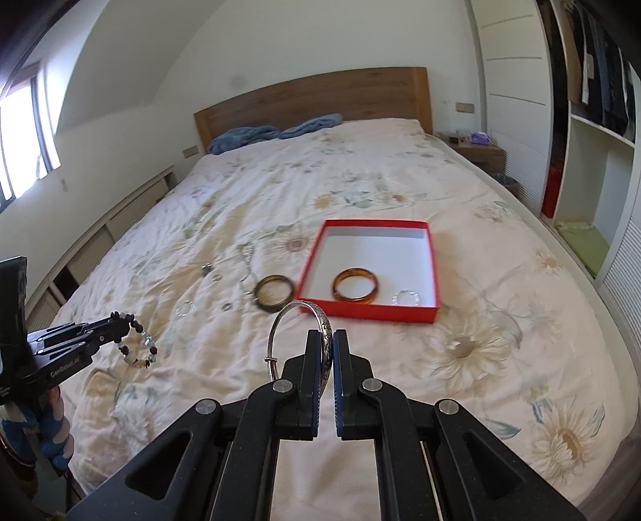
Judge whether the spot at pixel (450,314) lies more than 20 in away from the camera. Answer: no
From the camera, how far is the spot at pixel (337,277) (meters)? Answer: It's roughly 0.414 m from the lens.
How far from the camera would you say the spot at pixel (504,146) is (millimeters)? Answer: Maybe 1279 mm.
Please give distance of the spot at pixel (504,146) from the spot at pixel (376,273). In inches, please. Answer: approx 69.1 in
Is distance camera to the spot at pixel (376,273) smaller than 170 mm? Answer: no
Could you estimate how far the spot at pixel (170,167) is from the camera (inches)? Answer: Roughly 74.3 in.
